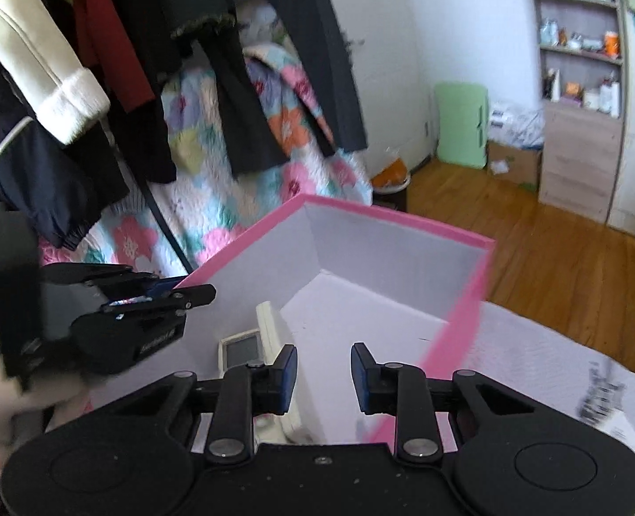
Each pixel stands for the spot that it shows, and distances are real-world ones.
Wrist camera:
how far away is point (x=454, y=139) from point (x=566, y=208)
Answer:
about 0.95 meters
So how far away from us is point (x=473, y=37) in this picture?
Answer:
about 1.56 meters
Is point (x=477, y=47) less than 4 meters from the camera?
Answer:
yep
Guess how far point (x=239, y=277) is from the lens.
Answer:
about 0.32 meters
Where along the depth axis is point (x=421, y=51), counting from the camera?
Answer:
about 1.88 meters
Distance of point (x=566, y=208) from the lens?
Answer:
about 1.49 meters
